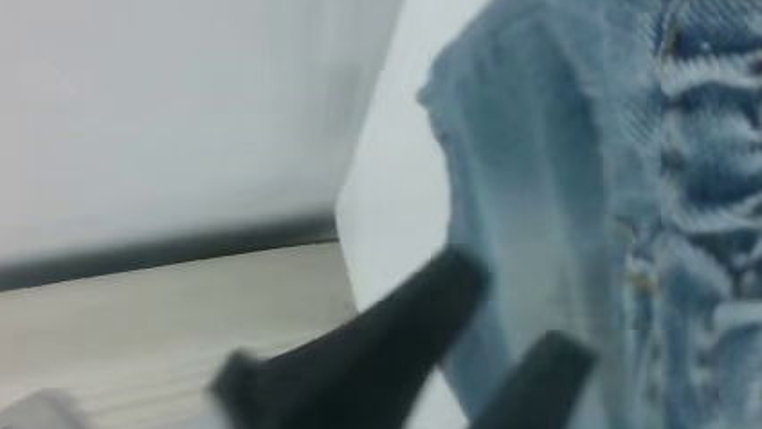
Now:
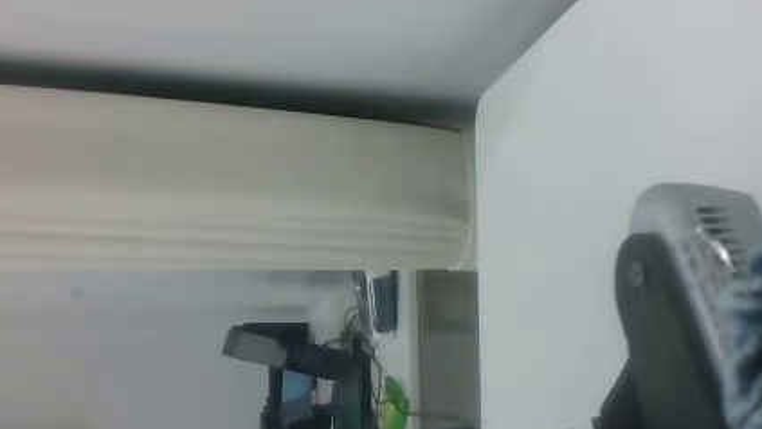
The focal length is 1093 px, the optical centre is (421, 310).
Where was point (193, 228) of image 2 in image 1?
[101, 397]
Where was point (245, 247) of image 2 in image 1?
[158, 402]
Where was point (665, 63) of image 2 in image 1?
[437, 162]
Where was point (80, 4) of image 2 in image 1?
out of view
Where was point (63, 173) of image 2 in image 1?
out of view
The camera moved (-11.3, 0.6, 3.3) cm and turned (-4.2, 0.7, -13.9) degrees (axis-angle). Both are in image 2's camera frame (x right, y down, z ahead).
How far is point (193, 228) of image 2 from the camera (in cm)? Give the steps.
Same point in image 1: (101, 397)
Lens distortion: small
With the camera's turn undone = (101, 397) rotated by (4.2, -0.7, 13.9) degrees = (85, 236)
Shift in x = 85 - 193 = -108 px
Pixels from centre = 85 - 421 = -336 px
Depth = (focal length × move right - pixels from centre × move ahead) / shift = (1093 × (-11.3) - (-336) × 3.3) / (-108) = (-12350.9 - (-1108.8)) / (-108) = -11242.1 / (-108) = 104.1 cm
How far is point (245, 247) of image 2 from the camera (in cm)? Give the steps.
Same point in image 1: (158, 402)
Lens distortion: small
With the camera's turn undone = (158, 402) rotated by (4.2, -0.7, 13.9) degrees = (140, 255)
Shift in x = 140 - 245 = -105 px
Pixels from centre = 140 - 421 = -281 px
Depth = (focal length × move right - pixels from centre × move ahead) / shift = (1093 × (-11.3) - (-281) × 3.3) / (-105) = (-12350.9 - (-927.3)) / (-105) = -11423.6 / (-105) = 108.8 cm
